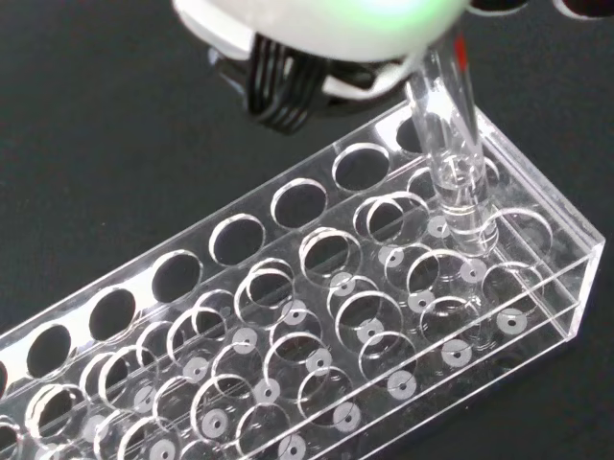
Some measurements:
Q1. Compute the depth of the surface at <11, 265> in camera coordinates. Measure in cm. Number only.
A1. 31.4

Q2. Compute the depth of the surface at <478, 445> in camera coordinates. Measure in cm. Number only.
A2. 21.2

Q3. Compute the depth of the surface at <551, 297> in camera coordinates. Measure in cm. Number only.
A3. 19.7

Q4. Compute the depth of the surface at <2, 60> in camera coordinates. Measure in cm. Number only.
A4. 40.9

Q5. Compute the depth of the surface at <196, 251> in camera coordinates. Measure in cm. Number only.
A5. 19.7

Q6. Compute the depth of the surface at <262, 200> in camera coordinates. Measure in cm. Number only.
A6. 19.8

